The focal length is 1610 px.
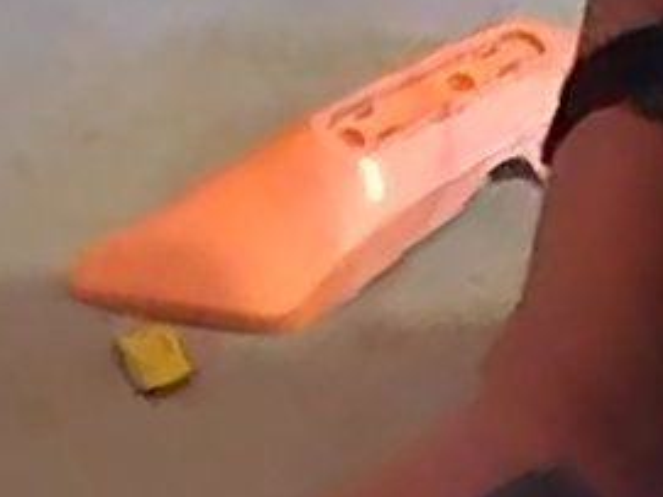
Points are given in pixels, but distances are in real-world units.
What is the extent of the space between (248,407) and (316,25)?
2.609 ft

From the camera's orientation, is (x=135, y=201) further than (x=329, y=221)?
Yes

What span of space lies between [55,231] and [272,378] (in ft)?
2.34

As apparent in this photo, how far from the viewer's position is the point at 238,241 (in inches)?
32.66

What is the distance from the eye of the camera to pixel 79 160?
4.597ft

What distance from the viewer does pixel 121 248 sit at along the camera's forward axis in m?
0.79

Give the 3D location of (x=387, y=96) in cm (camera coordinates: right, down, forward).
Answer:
(2.8, -7.7, 82.5)

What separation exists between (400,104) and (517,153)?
6.7 cm

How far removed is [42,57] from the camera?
4.389 ft

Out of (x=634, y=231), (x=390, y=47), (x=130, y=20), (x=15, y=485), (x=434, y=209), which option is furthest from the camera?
(x=390, y=47)

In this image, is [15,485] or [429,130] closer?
[15,485]

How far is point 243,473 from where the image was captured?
2.313ft

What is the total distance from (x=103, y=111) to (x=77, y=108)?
0.94 inches

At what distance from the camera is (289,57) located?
1478mm

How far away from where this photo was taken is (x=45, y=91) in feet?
4.45

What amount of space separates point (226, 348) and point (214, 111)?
2.434ft

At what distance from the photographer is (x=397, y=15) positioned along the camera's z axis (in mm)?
1507

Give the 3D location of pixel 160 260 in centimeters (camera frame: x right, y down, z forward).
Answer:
(-8.6, 0.6, 80.9)

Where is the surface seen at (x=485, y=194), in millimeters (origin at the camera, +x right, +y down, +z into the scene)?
(76, -26, 801)

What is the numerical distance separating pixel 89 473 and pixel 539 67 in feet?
1.06

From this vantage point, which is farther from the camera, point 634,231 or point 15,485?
point 15,485

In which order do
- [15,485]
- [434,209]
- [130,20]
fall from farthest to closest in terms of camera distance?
1. [130,20]
2. [434,209]
3. [15,485]

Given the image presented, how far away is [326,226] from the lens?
2.812 ft
